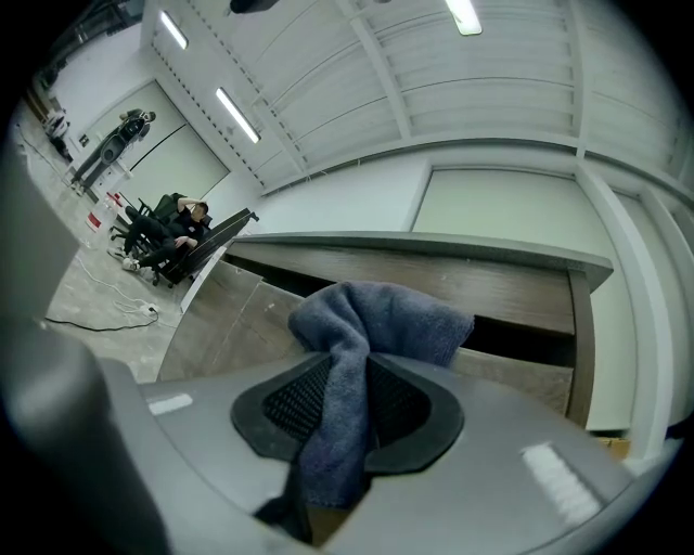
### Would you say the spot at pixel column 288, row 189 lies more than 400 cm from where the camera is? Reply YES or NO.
NO

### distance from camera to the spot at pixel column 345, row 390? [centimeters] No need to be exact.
9 cm

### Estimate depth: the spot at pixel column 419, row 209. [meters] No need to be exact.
1.22 m

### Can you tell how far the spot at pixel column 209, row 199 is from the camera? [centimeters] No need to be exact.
251 cm

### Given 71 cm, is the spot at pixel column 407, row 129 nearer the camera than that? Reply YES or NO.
NO

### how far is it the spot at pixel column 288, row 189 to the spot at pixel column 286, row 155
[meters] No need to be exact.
0.70 m

